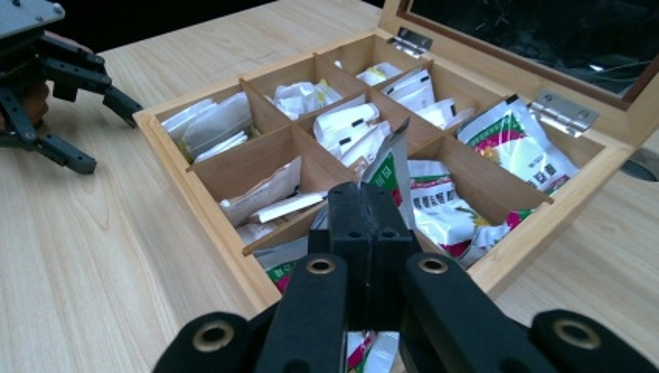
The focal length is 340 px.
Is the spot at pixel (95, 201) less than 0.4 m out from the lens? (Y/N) Y
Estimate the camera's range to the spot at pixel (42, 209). 27.3 cm
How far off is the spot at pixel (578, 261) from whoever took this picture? 23.4 cm
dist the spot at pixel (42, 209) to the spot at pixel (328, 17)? 44.4 cm
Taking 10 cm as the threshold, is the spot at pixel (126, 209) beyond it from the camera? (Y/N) Y
